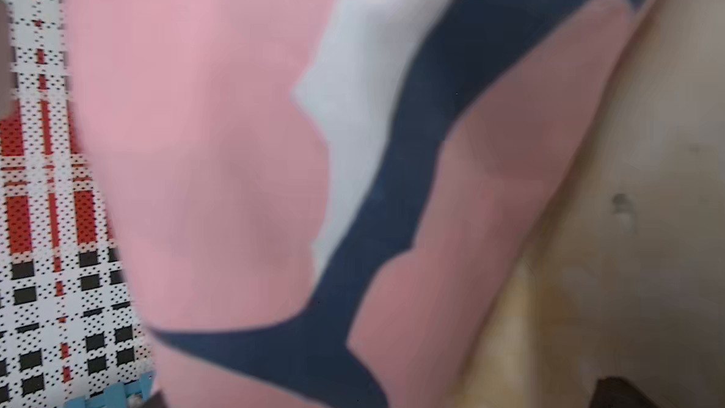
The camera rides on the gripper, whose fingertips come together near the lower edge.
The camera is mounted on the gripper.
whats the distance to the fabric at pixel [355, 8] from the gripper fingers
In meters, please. 0.083m
